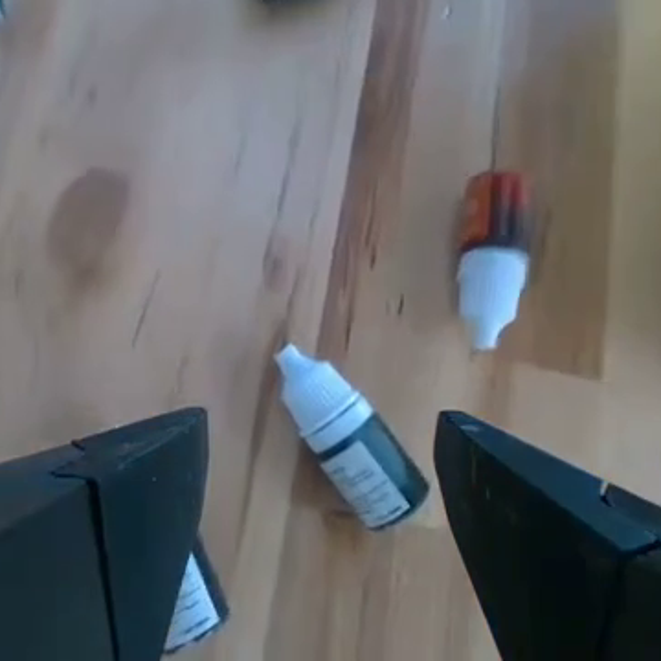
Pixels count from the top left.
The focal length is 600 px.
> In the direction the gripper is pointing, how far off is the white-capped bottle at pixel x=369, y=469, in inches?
Close to 0.8 inches.
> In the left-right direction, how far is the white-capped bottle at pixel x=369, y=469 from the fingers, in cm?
Probably 1.1 centimeters to the right.
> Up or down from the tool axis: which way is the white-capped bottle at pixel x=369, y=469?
Move the gripper down.
